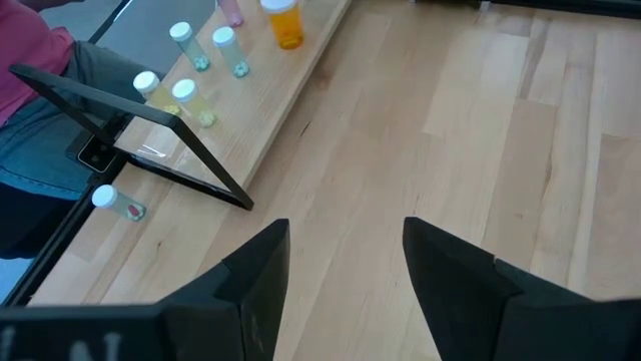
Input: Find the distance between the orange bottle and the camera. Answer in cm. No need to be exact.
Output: ~42 cm.
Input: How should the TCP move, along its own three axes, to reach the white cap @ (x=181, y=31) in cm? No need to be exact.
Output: 18 cm left, 9 cm up, 34 cm forward.
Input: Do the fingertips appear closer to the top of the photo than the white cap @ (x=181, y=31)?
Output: No.
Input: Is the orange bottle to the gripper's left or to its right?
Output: Left.
